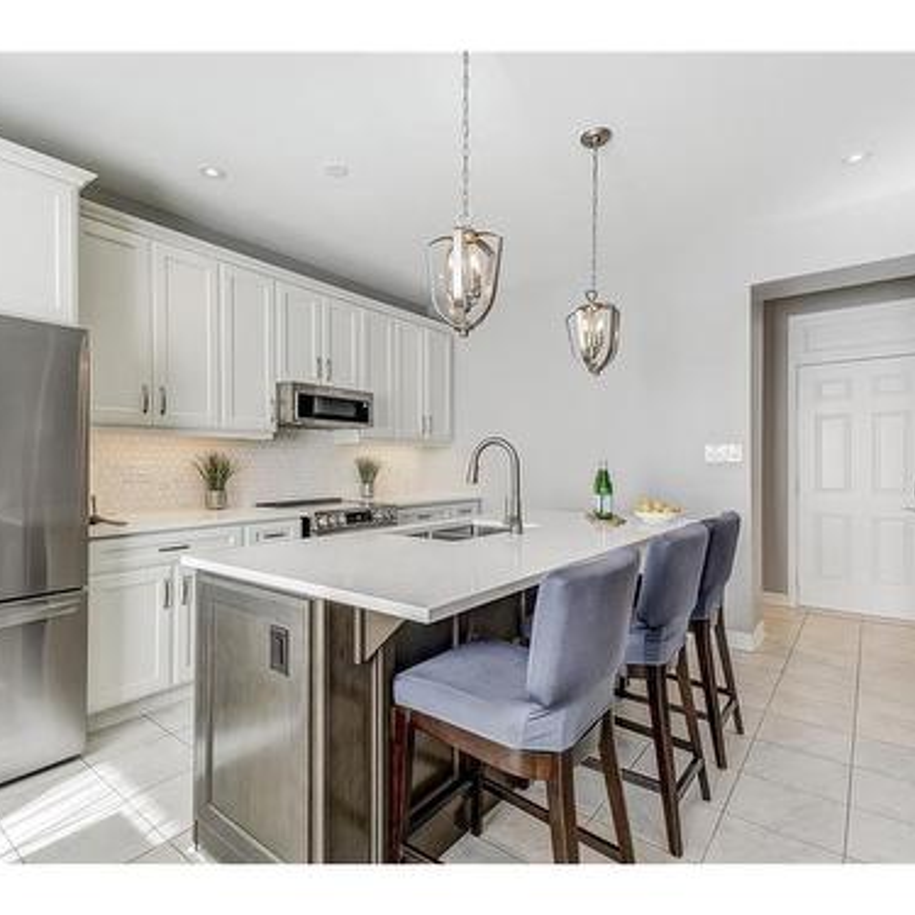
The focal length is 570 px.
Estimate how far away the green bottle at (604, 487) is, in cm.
293.0
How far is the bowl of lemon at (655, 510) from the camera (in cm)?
287.5
